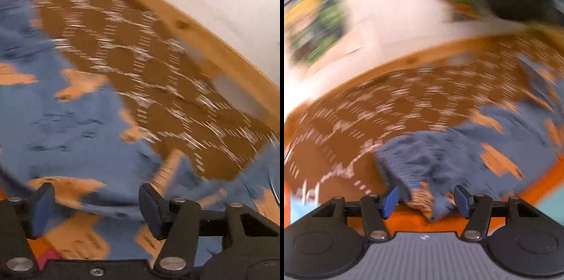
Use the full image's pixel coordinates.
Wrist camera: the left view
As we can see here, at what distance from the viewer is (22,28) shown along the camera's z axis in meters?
0.329

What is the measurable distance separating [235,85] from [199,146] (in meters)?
0.262

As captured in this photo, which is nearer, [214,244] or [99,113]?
[214,244]

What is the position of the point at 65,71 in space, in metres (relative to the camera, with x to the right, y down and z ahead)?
(-0.101, -0.093, 0.338)

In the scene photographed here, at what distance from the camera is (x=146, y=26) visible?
0.531 metres

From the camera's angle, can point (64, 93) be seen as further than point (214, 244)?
Yes

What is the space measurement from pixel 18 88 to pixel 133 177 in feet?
0.550

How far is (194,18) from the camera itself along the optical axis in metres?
0.597

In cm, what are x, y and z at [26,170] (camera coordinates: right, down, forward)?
(-9.5, 2.7, 20.6)

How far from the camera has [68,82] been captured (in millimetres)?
331

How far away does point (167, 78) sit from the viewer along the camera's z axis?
48.8 centimetres

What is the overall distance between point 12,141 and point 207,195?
7.95 inches

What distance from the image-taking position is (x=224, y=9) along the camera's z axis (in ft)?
1.859

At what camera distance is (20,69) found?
303mm

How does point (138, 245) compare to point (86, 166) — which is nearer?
point (138, 245)

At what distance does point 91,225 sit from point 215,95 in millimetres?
424

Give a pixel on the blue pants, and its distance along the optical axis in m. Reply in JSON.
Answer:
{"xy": [38, 102], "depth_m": 0.281}

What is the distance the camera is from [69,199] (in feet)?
0.673
